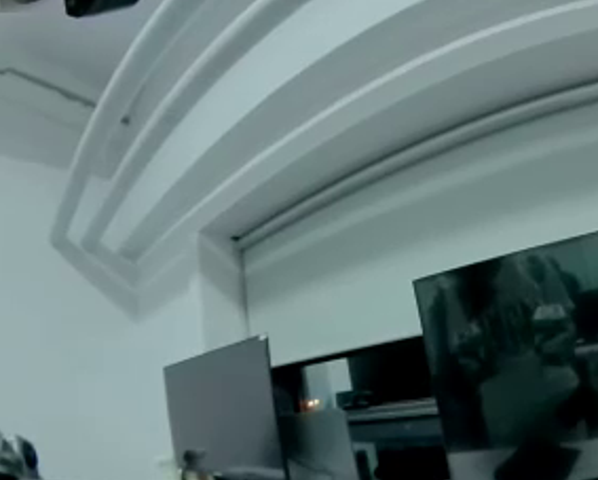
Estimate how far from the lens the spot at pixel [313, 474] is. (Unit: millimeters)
That's 660 mm.
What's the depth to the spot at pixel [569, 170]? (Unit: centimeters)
About 65 cm.
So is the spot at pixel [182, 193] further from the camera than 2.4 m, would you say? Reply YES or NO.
NO
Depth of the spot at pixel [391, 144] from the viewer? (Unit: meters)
That's 1.00 m.
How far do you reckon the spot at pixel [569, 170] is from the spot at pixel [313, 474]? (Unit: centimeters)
Best guess: 104 cm.
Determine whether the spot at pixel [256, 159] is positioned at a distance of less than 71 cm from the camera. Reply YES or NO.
NO
